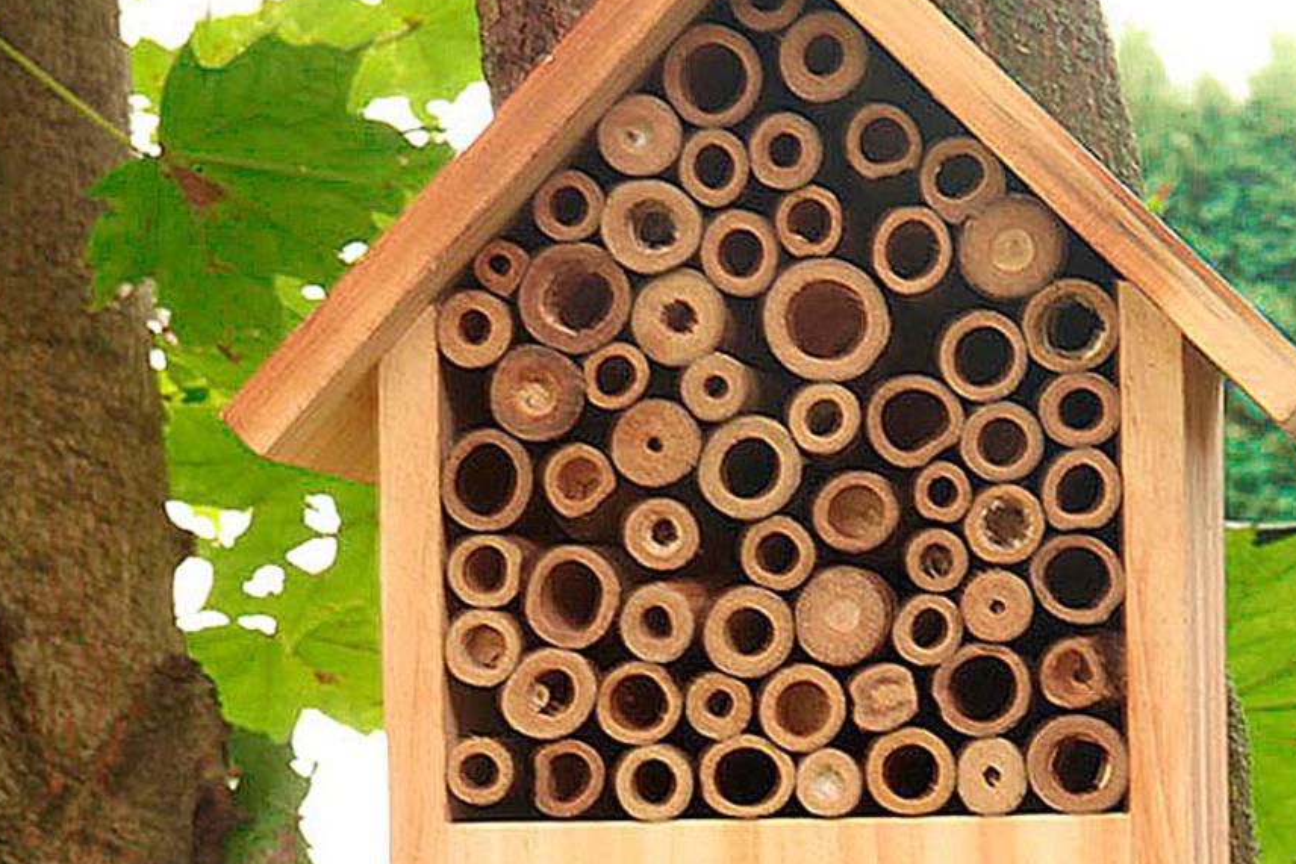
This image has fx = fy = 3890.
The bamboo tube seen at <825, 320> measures 2.0 cm across.
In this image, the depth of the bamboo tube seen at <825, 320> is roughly 63.1 cm.
